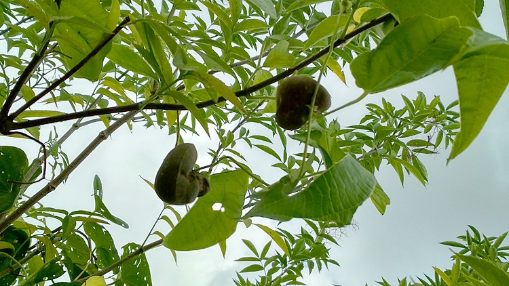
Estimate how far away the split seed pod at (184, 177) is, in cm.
41.9
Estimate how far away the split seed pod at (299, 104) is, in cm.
38.4
